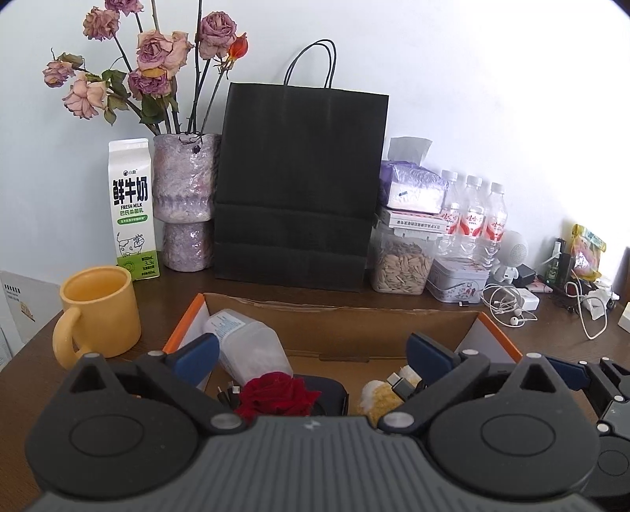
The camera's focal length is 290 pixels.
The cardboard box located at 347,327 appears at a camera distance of 308 mm.
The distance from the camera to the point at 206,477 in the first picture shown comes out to 40 mm.
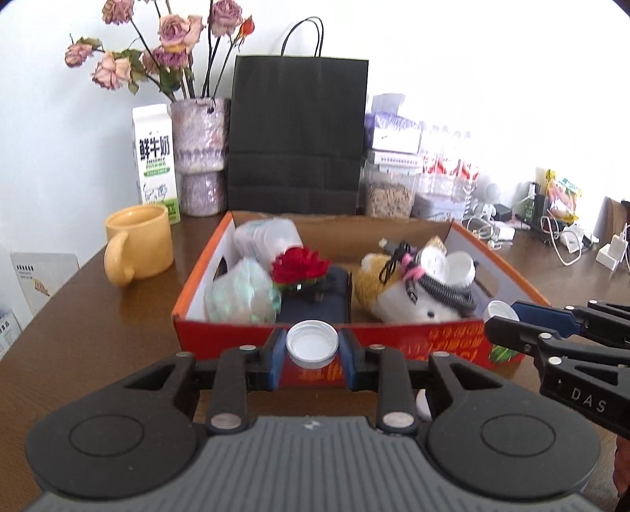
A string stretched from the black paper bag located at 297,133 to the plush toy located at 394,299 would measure 380 mm.
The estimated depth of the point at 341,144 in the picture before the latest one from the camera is 413 mm.
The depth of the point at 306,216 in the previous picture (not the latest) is 452 mm.
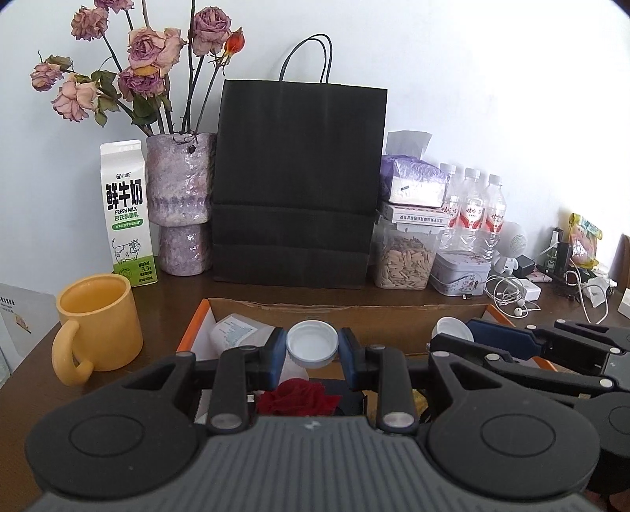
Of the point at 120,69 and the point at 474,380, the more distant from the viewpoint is the point at 120,69.
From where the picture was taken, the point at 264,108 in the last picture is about 389 mm away.
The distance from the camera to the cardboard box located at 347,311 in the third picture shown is 291 mm.
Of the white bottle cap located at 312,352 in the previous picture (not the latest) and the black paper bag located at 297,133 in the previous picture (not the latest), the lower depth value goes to the white bottle cap.
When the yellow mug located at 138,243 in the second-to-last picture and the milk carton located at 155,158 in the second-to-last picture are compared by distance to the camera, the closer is the yellow mug.
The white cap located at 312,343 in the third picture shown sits 126 mm from the camera.
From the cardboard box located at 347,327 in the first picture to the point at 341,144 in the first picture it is 267 mm.
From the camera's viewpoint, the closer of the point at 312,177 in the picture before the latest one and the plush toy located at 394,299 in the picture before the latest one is the plush toy located at 394,299 in the picture before the latest one.
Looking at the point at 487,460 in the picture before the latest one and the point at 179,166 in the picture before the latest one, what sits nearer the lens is the point at 487,460 in the picture before the latest one.
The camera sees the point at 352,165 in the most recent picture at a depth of 413 mm.
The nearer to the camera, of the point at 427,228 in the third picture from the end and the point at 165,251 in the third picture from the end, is the point at 427,228 in the third picture from the end.
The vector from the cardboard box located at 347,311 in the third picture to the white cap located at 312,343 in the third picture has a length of 168 mm.
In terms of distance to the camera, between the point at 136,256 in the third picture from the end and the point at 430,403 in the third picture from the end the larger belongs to the point at 136,256 in the third picture from the end.
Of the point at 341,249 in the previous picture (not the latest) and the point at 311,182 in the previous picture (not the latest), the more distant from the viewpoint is the point at 311,182 in the previous picture (not the latest).
